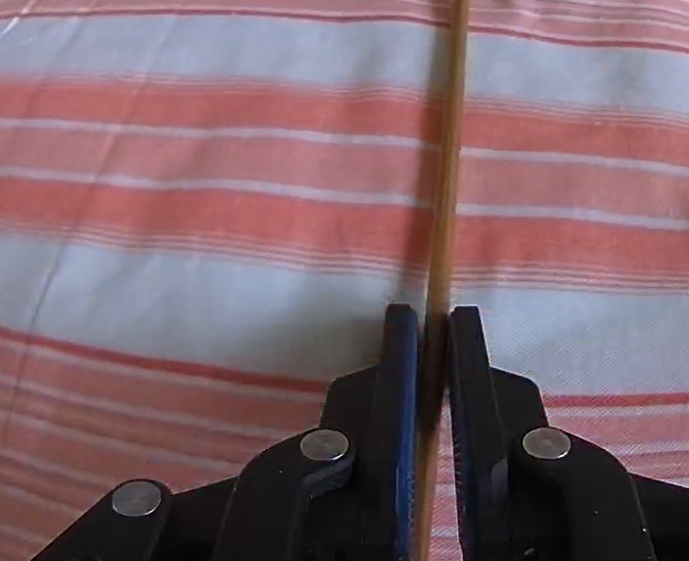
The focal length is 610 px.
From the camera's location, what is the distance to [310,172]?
147 millimetres

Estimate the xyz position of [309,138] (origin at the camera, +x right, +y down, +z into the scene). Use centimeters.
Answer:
(-0.9, -3.6, 15.2)

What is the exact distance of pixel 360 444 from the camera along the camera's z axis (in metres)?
0.085

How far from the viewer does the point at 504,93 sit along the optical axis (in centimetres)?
15.5

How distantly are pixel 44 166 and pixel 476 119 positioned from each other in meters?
0.119

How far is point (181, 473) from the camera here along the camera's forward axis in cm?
11.8

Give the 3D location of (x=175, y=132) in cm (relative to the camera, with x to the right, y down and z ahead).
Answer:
(-4.6, -3.8, 15.4)

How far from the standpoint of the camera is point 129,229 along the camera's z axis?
0.142 meters

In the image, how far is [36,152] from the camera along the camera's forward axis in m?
0.153

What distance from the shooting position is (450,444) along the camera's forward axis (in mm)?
118

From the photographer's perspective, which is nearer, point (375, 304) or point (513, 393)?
point (513, 393)

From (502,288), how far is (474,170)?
1.27 inches

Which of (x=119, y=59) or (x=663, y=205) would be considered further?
(x=119, y=59)

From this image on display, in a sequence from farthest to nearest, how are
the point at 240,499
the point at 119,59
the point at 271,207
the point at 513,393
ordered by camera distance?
1. the point at 119,59
2. the point at 271,207
3. the point at 513,393
4. the point at 240,499

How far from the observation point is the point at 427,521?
112 millimetres

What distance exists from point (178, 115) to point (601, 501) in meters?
0.138

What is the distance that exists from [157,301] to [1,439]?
0.168ft

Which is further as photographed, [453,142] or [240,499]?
[453,142]

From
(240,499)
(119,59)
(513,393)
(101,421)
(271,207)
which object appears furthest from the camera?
(119,59)

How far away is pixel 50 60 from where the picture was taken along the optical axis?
16.8 cm

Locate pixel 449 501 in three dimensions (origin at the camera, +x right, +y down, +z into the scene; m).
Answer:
(0.019, 0.044, 0.114)

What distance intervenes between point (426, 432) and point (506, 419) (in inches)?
1.28

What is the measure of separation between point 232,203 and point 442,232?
5.1 centimetres
